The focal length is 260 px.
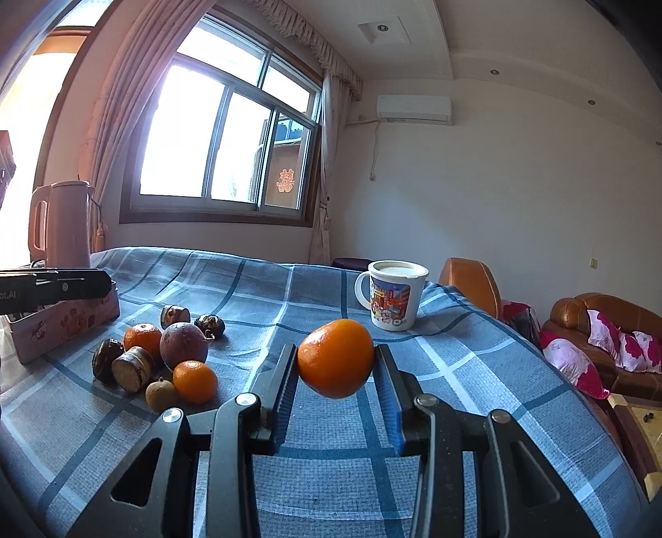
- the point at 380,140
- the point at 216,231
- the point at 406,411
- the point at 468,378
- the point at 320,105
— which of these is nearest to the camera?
the point at 406,411

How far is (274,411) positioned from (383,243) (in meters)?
2.54

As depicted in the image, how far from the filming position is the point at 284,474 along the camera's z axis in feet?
0.42

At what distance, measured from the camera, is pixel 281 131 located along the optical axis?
6.383ft

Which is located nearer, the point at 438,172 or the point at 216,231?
the point at 216,231

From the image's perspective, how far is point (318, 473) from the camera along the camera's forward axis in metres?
0.13

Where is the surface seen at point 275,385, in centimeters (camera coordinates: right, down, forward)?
(-2.2, 3.7, 8.7)

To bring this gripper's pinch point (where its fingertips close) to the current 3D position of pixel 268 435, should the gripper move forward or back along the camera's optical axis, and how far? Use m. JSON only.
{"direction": "back", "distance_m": 0.062}

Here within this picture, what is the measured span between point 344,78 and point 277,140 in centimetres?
102.7

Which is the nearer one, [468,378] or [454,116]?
[468,378]

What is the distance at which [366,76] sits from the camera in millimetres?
2193

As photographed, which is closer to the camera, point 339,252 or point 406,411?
point 406,411

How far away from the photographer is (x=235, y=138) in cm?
154.9

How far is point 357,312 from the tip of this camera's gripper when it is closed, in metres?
0.33

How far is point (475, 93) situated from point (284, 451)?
305.7cm

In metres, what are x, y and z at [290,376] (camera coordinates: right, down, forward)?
(-0.017, 0.037, 0.097)

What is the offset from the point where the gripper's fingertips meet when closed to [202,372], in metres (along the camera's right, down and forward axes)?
(-0.105, 0.033, 0.046)

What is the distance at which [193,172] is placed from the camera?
52.90 inches

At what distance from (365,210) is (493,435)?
264.3 centimetres

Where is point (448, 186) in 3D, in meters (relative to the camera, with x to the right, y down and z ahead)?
(1.097, -0.948, 2.128)

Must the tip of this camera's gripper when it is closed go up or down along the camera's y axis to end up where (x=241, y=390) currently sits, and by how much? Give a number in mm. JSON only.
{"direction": "down", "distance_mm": 55}

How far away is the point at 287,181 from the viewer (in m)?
2.23

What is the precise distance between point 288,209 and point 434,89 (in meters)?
2.06

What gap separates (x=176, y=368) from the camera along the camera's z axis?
172 millimetres

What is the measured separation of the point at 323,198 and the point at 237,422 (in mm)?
2562

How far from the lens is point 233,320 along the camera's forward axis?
347 millimetres

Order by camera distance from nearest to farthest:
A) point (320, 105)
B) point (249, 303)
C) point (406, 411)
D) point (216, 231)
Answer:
point (406, 411)
point (249, 303)
point (216, 231)
point (320, 105)
